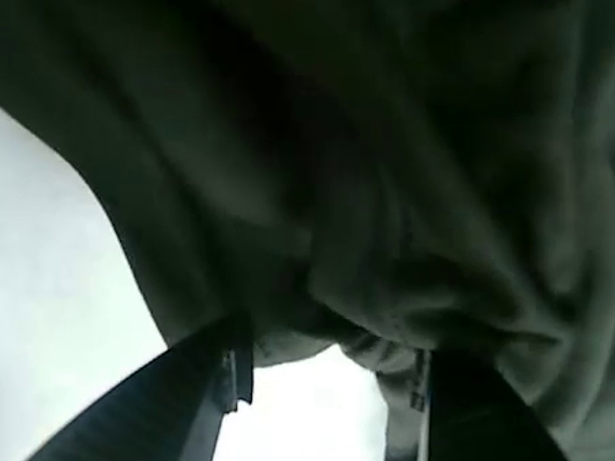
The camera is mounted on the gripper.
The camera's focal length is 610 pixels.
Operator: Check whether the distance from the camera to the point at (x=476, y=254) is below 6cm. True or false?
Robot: False.
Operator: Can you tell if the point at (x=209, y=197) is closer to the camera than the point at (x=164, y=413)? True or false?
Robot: False.
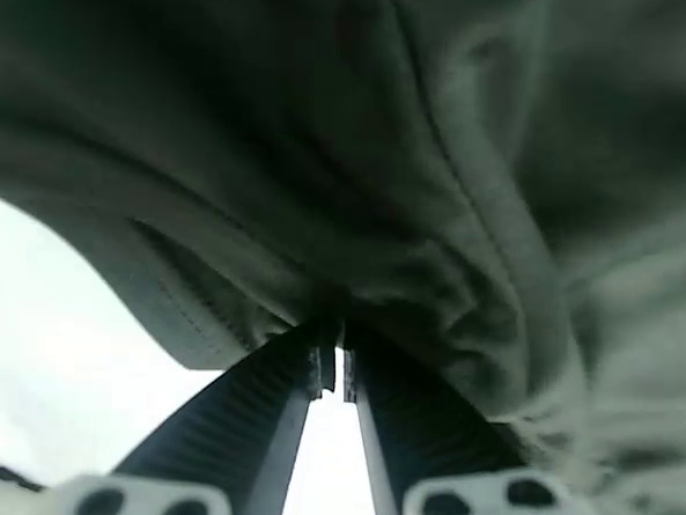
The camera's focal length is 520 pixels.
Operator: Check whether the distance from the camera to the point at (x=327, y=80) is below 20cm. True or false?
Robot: True.
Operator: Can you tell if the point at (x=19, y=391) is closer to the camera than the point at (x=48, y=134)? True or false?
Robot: False.
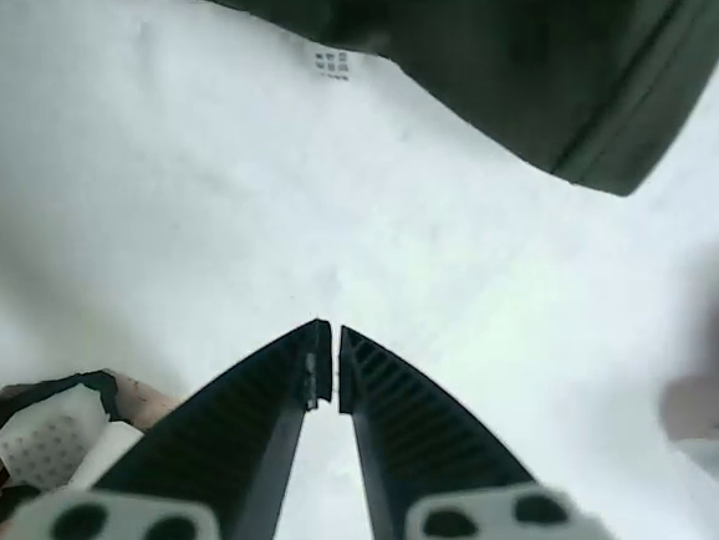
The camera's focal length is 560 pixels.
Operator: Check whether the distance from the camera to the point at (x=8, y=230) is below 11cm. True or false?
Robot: False.
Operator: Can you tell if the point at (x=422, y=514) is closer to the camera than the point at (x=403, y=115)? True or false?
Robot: True.
